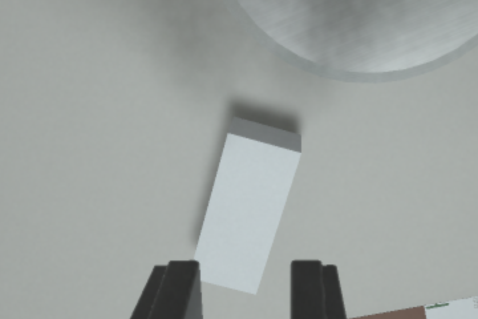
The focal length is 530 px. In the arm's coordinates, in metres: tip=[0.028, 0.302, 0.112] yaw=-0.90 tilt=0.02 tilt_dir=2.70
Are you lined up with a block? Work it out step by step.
Block: at (246, 204)
Where the gripper would land: (263, 179)
Gap right in the picture ≈ -0.005 m
Gap up in the picture ≈ -0.008 m
Picture right, in the arm's axes = (cos(yaw), sin(yaw)) = (cos(-0.90), sin(-0.90)) = (0.622, -0.783)
Picture up, in the arm's axes = (-sin(yaw), cos(yaw)) = (0.783, 0.622)
Move = gap right · picture right + gap up · picture up = -0.005 · (0.622, -0.783) + (-0.008) · (0.783, 0.622) = (-0.009, -0.001) m
New position = tip + move = (0.028, 0.302) + (-0.009, -0.001) = (0.019, 0.301) m
Length of the move = √((-0.009)² + (-0.001)²) = 0.009 m
Lined up (within 0.02 m)? 0.009 < 0.02, so yes
